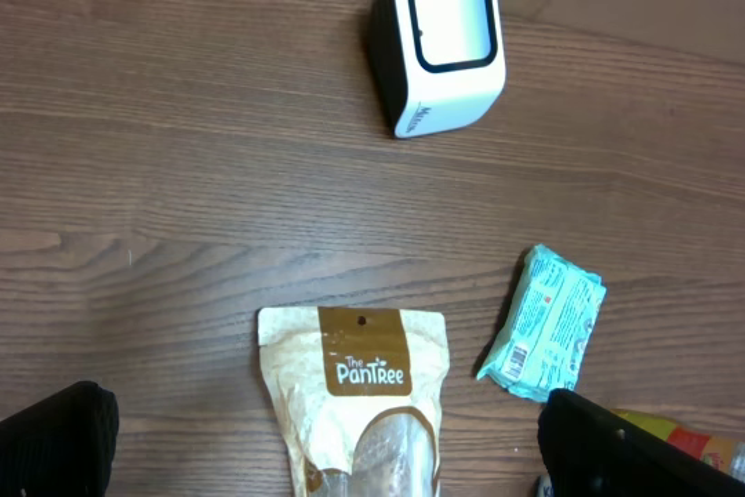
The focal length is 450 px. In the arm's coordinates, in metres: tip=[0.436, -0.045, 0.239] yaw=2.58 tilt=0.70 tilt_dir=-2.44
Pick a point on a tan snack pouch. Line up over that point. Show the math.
Tan snack pouch: pixel (355, 361)
Where the gripper would land: (240, 362)
Offset right in the picture ≈ 0.078 m
Offset up in the picture ≈ 0.002 m
Picture right, in the arm's axes = (cos(yaw), sin(yaw)) = (cos(2.58), sin(2.58)) = (-0.846, 0.533)
Picture up, in the arm's axes = (-sin(yaw), cos(yaw)) = (-0.533, -0.846)
Move = offset right · picture right + offset up · picture up = 0.078 · (-0.846, 0.533) + 0.002 · (-0.533, -0.846) = (-0.067, 0.040) m
Goal = tip + move = (0.436, -0.045) + (-0.067, 0.040) = (0.369, -0.005) m
Length of the move = √((-0.067)² + 0.040²) = 0.078 m
Already lined up (within 0.02 m)? 0.078 ≥ 0.02, so no
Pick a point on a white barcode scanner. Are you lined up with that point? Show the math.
White barcode scanner: pixel (435, 36)
Where the gripper would land: (240, 362)
Offset right in the picture ≈ 0.125 m
Offset up in the picture ≈ 0.235 m
Picture right, in the arm's axes = (cos(yaw), sin(yaw)) = (cos(2.58), sin(2.58)) = (-0.846, 0.533)
Picture up, in the arm's axes = (-sin(yaw), cos(yaw)) = (-0.533, -0.846)
Move = offset right · picture right + offset up · picture up = 0.125 · (-0.846, 0.533) + 0.235 · (-0.533, -0.846) = (-0.231, -0.132) m
Goal = tip + move = (0.436, -0.045) + (-0.231, -0.132) = (0.205, -0.177) m
Length of the move = √((-0.231)² + (-0.132)²) = 0.266 m
Lined up (within 0.02 m)? 0.266 ≥ 0.02, so no
